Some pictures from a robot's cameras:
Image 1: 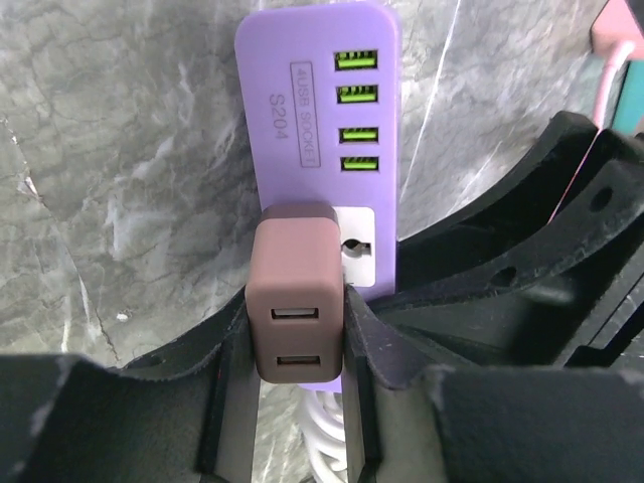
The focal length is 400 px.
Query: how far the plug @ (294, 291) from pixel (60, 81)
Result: Approx. 90mm
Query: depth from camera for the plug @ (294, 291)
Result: Approx. 108mm
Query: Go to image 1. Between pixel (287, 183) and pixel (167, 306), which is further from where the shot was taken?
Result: Pixel (167, 306)
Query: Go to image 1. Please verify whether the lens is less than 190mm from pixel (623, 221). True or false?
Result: True
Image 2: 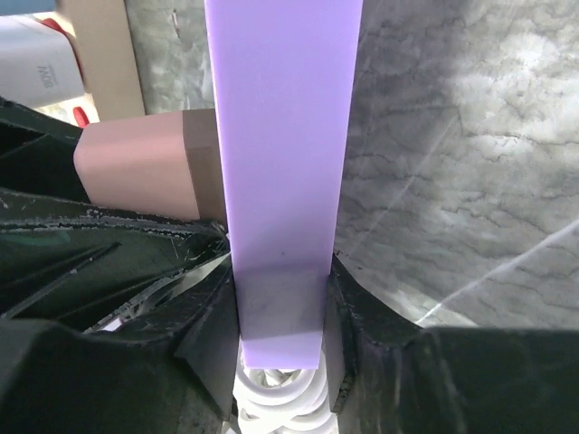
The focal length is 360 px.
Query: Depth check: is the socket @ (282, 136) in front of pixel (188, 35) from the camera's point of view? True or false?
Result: True
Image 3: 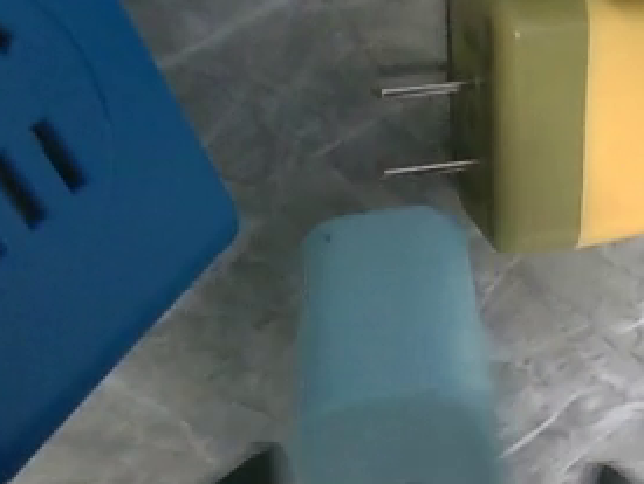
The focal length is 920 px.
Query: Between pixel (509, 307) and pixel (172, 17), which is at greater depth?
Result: Pixel (509, 307)
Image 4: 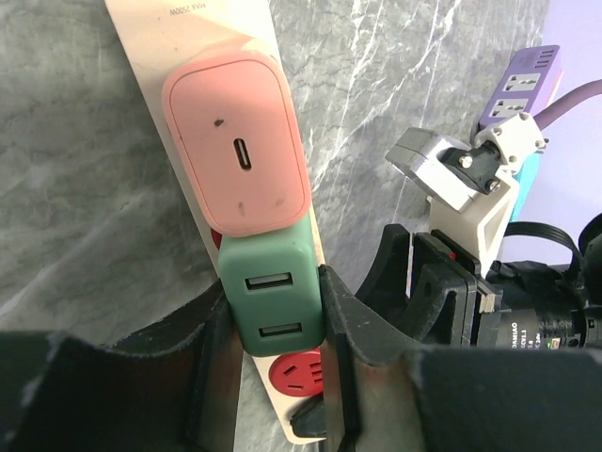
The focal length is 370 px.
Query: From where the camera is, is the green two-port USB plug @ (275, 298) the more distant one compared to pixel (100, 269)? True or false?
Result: False
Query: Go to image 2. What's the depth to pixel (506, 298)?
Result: Approx. 117mm
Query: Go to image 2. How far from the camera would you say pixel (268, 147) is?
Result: Approx. 90mm
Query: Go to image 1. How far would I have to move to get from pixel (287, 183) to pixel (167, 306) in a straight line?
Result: Approx. 72mm
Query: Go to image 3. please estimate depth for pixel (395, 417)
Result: Approx. 118mm
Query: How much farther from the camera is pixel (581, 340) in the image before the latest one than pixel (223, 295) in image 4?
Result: 71mm
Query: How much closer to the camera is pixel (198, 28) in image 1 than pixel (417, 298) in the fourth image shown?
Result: 51mm
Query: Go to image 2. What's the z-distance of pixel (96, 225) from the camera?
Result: Approx. 106mm
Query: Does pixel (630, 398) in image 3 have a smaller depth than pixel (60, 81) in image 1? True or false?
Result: False
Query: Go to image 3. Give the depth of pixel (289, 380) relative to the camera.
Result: Approx. 178mm
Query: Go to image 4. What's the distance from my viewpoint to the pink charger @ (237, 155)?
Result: Approx. 99mm
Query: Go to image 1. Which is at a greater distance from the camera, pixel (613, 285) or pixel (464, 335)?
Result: Pixel (464, 335)
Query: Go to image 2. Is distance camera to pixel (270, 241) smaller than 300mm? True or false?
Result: True
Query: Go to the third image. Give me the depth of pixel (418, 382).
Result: Approx. 118mm
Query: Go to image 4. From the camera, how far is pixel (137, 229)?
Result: Approx. 147mm
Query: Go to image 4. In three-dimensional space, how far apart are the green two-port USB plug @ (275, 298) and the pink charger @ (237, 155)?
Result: Approx. 43mm
